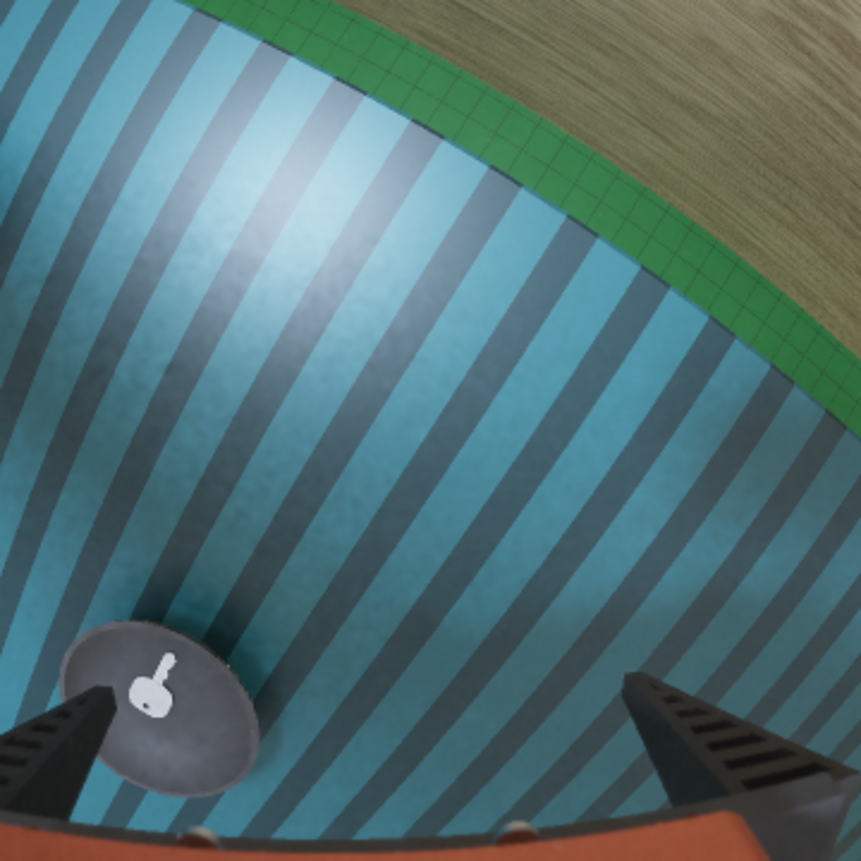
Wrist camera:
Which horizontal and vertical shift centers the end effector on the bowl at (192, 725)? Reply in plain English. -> Roughly 0.09m to the left and 0.13m down.
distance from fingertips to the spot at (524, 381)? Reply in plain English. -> Around 0.18m to the spot at (524, 381).
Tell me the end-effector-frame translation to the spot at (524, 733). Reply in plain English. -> Move 0.07m to the right, 0.13m down and 0.17m forward.
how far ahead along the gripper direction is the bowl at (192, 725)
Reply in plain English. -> That'd be 0.18m.
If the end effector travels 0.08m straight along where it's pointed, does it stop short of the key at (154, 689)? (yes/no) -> Yes.
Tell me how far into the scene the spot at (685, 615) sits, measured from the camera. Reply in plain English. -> 0.29m.
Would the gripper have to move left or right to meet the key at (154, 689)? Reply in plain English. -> Going by the photo, left.
